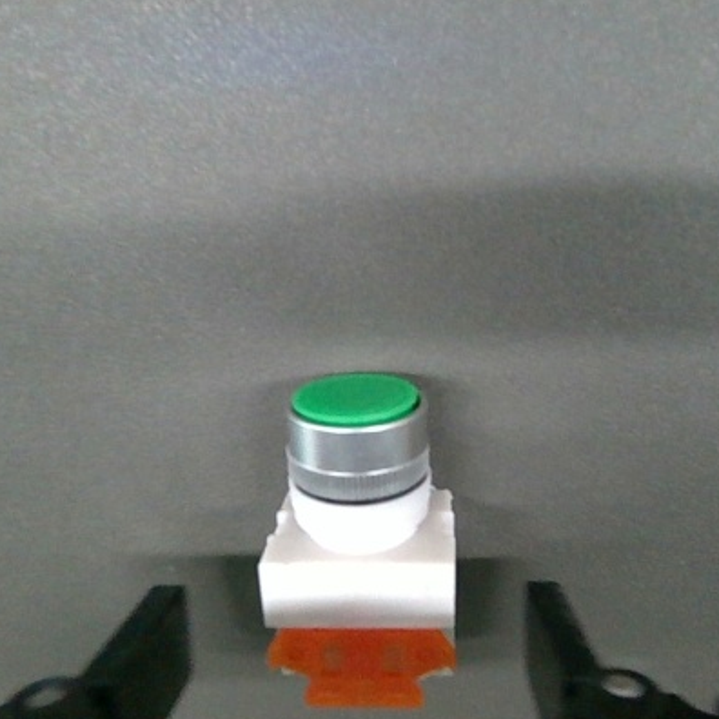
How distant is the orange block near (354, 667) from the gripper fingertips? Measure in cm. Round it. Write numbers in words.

Three centimetres

